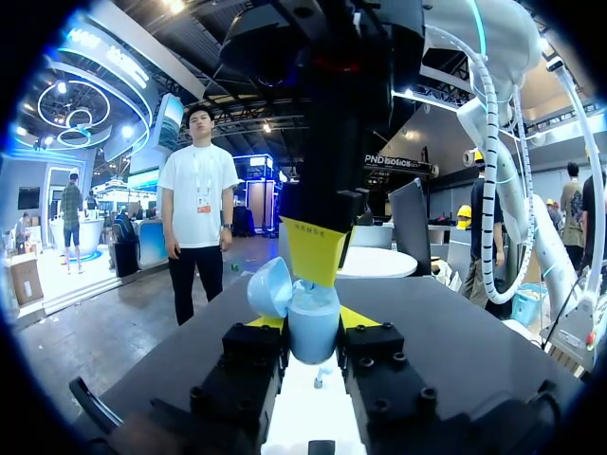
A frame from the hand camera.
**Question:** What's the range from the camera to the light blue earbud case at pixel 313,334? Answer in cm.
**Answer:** 8.8 centimeters

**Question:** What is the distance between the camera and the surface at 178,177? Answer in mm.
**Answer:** 912 millimeters

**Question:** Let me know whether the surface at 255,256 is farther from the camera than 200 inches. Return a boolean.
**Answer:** false

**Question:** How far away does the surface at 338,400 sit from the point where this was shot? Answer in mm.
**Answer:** 164 millimeters

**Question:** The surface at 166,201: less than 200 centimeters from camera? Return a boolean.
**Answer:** true

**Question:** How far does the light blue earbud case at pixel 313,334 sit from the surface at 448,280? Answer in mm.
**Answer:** 1457 millimeters

